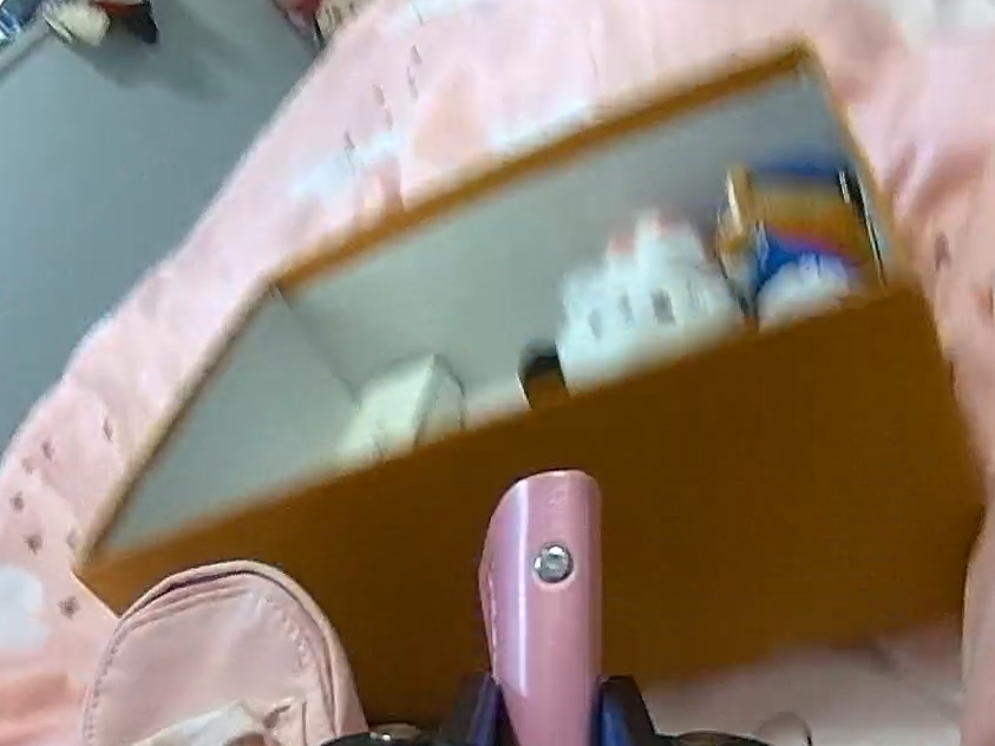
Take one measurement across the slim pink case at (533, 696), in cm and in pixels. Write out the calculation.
Physical size ≈ 1.5 cm
Edges: (495, 696), (597, 696)
Apparent size = 597 - 495 = 102 px
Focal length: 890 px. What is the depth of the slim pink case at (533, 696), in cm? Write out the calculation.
Distance from the camera = focal length · physical size / apparent size = 890 · 1.5 / 102 = 13.1 cm
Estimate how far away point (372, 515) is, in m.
0.266
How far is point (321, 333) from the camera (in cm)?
48.7
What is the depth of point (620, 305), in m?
0.357
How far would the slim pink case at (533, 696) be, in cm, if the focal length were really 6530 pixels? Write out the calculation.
Distance from the camera = focal length · physical size / apparent size = 6530 · 1.5 / 102 = 96.0 cm
